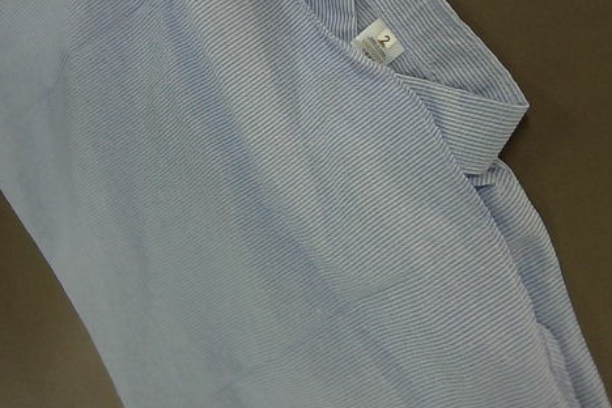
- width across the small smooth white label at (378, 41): 0.019 meters
